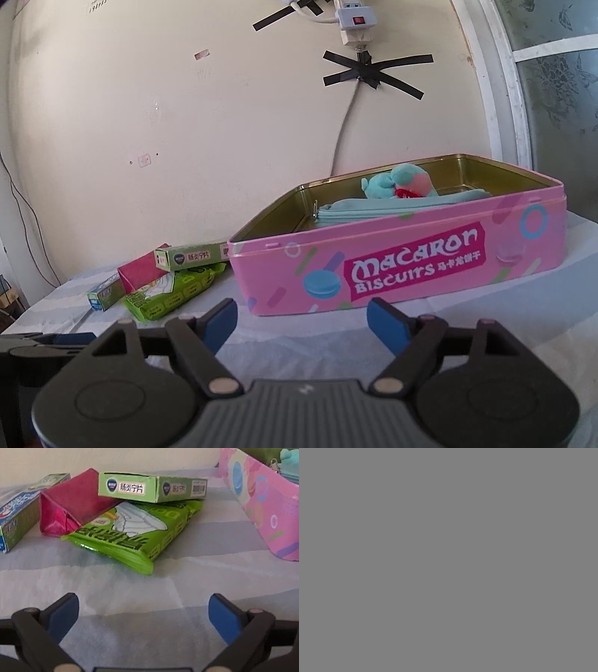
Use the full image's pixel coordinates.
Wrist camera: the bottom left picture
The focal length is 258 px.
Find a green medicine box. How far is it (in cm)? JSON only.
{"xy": [152, 487], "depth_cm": 22.2}
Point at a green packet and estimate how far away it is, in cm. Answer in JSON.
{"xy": [135, 533], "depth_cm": 20.6}
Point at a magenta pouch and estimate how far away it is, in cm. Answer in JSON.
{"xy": [69, 506], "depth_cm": 23.7}
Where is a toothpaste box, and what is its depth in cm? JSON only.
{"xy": [11, 520], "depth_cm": 23.2}
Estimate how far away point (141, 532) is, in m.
0.20
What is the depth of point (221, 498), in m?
0.32
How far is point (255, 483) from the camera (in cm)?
24.2
